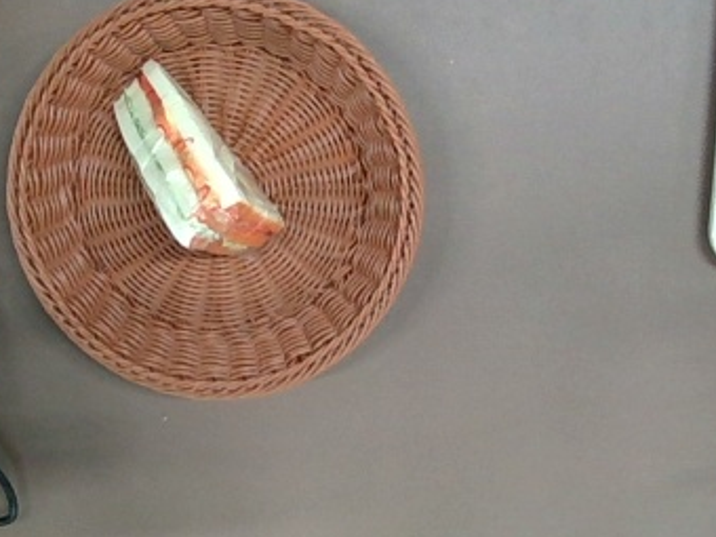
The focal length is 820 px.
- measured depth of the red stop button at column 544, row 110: Not in frame.
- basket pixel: column 81, row 302
